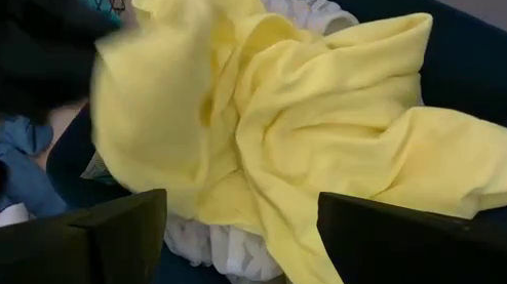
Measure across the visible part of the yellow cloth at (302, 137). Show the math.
Real size ≈ 19.0 cm
Endpoints: (239, 227), (387, 20)
Apparent size = √((387 − 239)² + (227 − 20)²) = 254 px
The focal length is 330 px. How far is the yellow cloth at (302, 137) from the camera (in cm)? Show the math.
Depth = focal length × real size / apparent size = 330 × 19.0 / 254 = 24.7 cm
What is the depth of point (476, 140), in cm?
21.2
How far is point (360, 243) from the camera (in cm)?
8.5
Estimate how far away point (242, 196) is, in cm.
24.5
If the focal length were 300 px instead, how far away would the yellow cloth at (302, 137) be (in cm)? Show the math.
Depth = focal length × real size / apparent size = 300 × 19.0 / 254 = 22.4 cm
